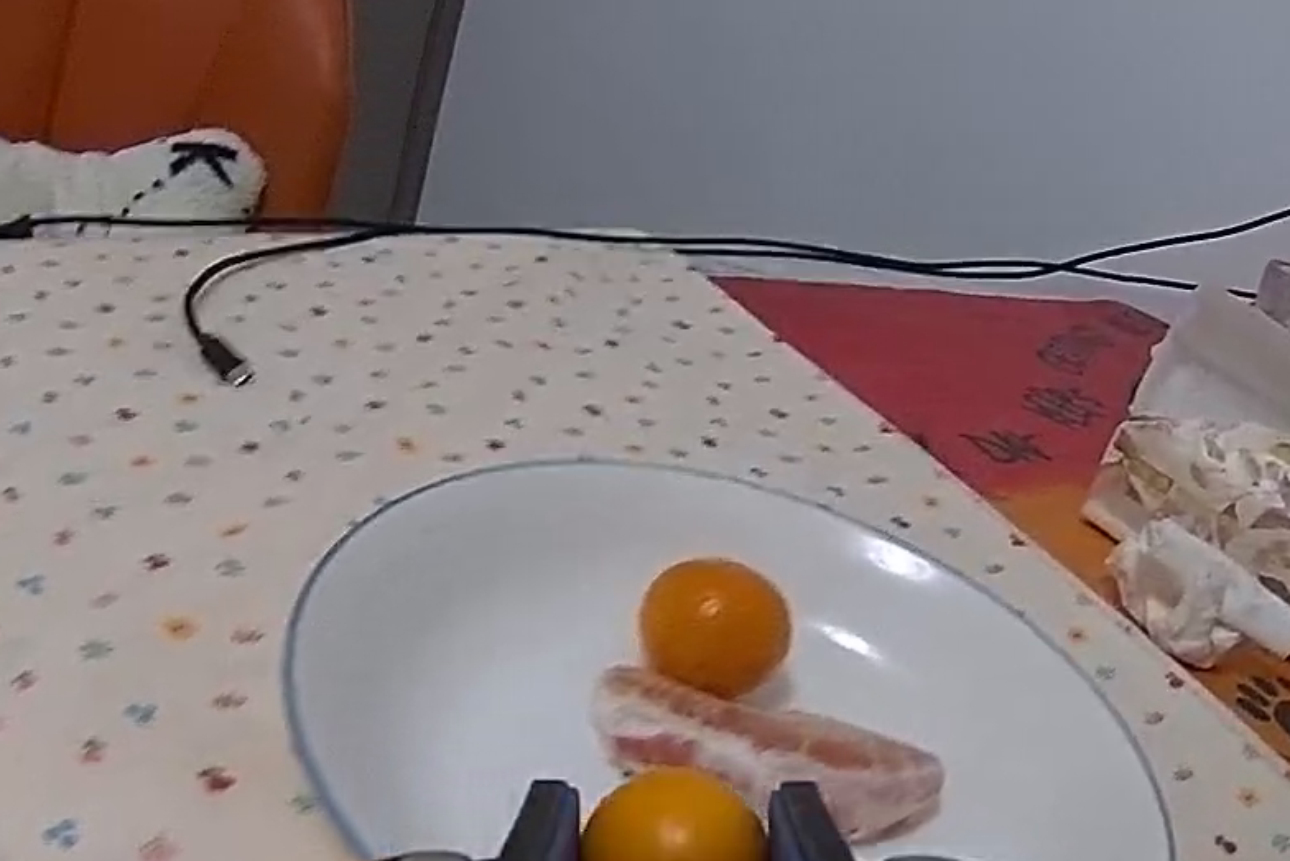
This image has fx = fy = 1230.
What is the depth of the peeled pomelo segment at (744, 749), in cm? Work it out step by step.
True size: about 8.8 cm
Edge pixels: (593, 703), (937, 809)
Apparent size = sqrt((937 - 593)^2 + (809 - 703)^2) = 360 px
Distance from the camera = focal length * true size / apparent size = 1230 * 8.8 / 360 = 30.1 cm
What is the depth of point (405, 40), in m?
1.755
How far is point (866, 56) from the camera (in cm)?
116.2
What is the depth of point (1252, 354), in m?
0.453
